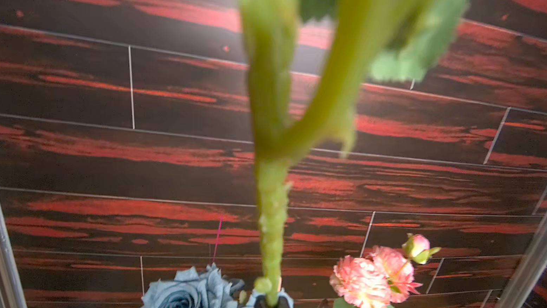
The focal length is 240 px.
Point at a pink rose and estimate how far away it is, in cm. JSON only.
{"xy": [358, 281], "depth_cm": 29.5}
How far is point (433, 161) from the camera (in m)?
0.468
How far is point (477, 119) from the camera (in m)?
0.452
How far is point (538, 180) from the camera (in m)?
0.537
